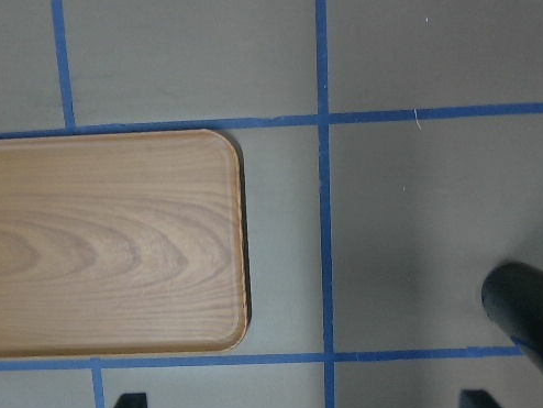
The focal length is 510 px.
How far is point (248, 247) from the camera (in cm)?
50.3
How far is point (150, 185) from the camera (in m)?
0.495
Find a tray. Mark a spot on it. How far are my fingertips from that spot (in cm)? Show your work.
Where the fingertips would meet: pixel (299, 404), depth ≈ 16.0 cm
Tray: pixel (82, 244), depth ≈ 50.7 cm
Forward = object depth - fingertip depth = 50.7 - 16.0 = 34.7 cm
Right of the fingertips ≈ -19.1 cm
Down from the fingertips ≈ -3.3 cm
Straight-line distance = sqrt(forward^2 + right^2 + down^2) = sqrt(34.7^2 + (-19.1)^2 + (-3.3)^2) = 39.7 cm
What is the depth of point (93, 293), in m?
0.515
